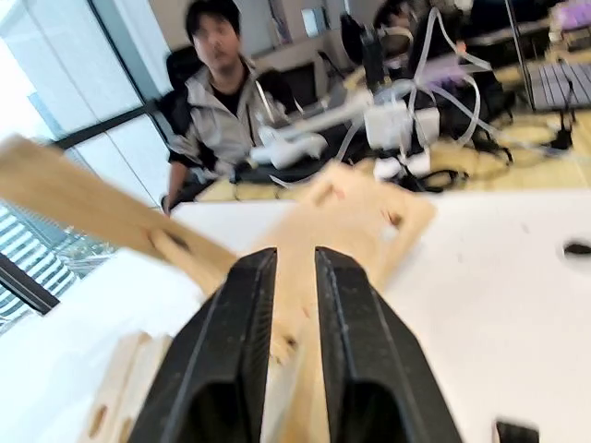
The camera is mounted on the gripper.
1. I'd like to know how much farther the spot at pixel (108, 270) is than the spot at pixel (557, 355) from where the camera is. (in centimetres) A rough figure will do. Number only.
33
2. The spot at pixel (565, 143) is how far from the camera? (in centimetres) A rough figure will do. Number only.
41
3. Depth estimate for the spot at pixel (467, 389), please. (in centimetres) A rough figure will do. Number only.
21
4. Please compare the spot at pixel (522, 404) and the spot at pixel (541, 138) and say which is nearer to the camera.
spot at pixel (522, 404)
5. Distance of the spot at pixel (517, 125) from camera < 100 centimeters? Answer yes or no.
yes
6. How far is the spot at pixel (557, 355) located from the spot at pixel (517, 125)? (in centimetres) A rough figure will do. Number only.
43
